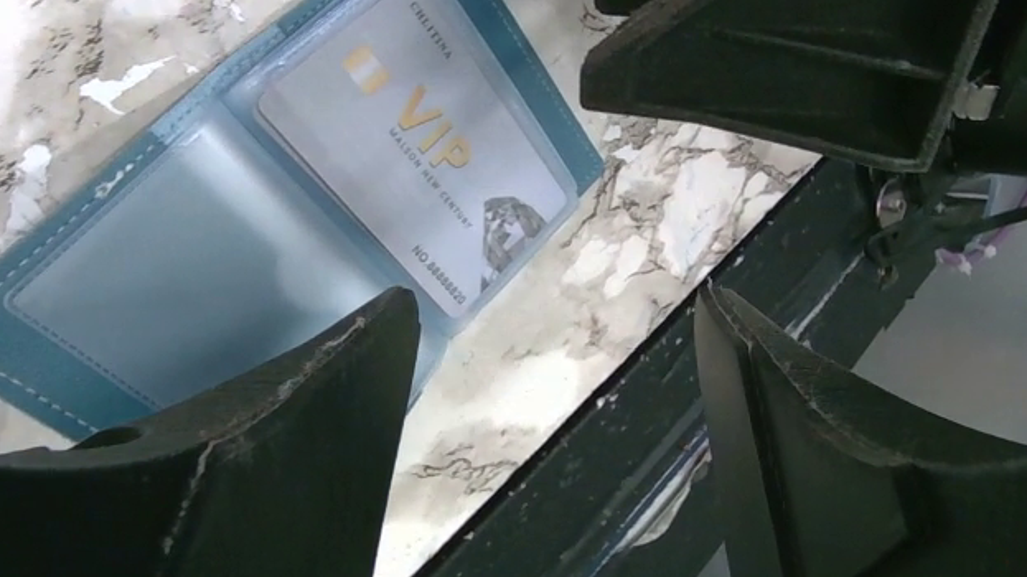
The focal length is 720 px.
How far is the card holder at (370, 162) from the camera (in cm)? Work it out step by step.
Physical span ~ 15.4 cm
Opposite edges: (78, 437), (527, 45)
Span in the image = sqrt((527 - 78)**2 + (437 - 45)**2) = 596 px
Depth = focal length * physical span / span in the image = 720 * 15.4 / 596 = 18.6 cm
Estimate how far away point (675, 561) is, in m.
0.325
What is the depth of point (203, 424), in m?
0.077
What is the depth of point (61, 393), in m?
0.147
